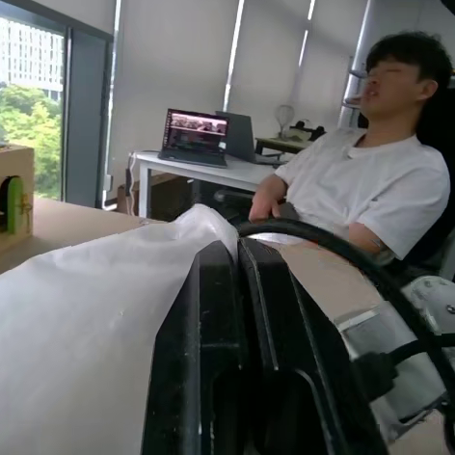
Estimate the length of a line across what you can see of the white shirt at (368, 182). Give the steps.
Physical size ≈ 39.7 cm
Edge pixels: (296, 155), (443, 211)
Apparent size = √((443 - 296)² + (211 - 155)²) = 157 px
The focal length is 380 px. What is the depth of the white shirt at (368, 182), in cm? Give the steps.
Distance = focal length × physical size / apparent size = 380 × 39.7 / 157 = 96.1 cm
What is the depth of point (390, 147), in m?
0.895
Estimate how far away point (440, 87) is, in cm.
87.2
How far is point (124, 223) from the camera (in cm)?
68.4
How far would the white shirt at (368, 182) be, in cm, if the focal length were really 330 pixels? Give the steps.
Distance = focal length × physical size / apparent size = 330 × 39.7 / 157 = 83.4 cm
